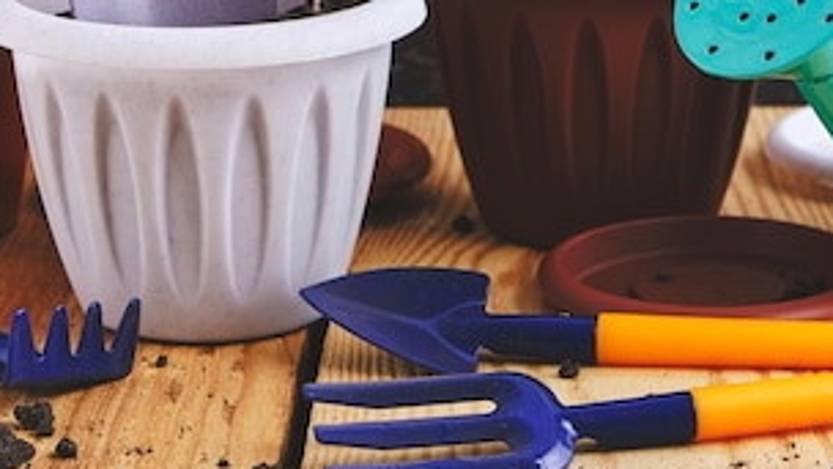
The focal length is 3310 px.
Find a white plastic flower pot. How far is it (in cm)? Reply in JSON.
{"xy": [204, 143], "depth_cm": 83.3}
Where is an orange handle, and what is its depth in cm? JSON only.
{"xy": [812, 344], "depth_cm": 82.9}
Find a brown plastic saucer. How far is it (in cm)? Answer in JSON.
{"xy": [711, 270], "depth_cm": 90.0}
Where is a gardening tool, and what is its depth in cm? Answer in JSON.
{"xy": [631, 341], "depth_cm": 83.3}
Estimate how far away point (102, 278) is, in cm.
85.7
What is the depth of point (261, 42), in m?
0.825
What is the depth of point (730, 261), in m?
0.907
